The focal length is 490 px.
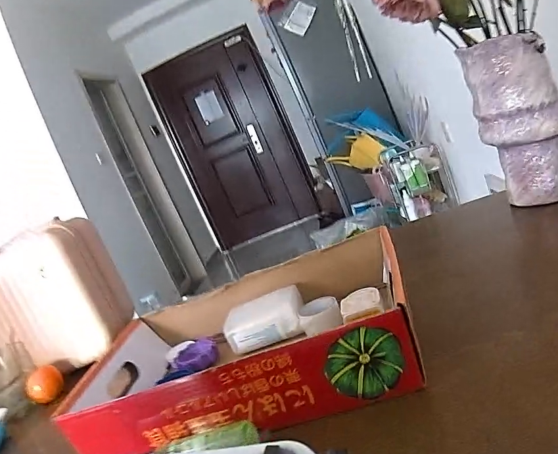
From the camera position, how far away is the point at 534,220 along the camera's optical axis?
0.579 meters

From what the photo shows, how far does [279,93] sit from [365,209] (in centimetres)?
225.1

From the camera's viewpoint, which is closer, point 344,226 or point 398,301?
point 398,301

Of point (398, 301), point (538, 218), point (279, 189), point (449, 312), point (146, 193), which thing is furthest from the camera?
point (279, 189)

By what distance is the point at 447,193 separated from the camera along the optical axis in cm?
218.4

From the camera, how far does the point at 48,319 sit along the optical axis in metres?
0.726

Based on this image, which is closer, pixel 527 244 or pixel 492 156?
pixel 527 244

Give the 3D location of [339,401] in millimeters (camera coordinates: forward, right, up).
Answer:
(349, 46, -130)

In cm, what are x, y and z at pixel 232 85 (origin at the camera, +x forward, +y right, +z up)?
(487.5, -47.1, 147.0)

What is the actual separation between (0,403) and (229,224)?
14.790 ft

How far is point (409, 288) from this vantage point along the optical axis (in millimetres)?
530

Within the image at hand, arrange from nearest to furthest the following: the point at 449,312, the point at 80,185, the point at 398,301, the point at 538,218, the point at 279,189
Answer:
the point at 398,301
the point at 449,312
the point at 538,218
the point at 80,185
the point at 279,189

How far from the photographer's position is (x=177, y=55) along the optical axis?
15.809 ft

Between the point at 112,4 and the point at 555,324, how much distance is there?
454.1cm

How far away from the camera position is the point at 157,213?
4271 millimetres

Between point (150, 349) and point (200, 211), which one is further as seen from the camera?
point (200, 211)

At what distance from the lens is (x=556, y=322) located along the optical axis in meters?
0.348

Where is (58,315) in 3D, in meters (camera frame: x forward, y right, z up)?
(0.724, -0.356, -0.126)

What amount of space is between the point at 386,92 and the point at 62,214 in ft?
7.216

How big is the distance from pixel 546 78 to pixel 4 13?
10.854 feet

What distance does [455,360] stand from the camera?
35.8cm

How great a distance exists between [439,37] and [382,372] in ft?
4.983

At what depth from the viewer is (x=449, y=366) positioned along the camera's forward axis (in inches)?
13.97
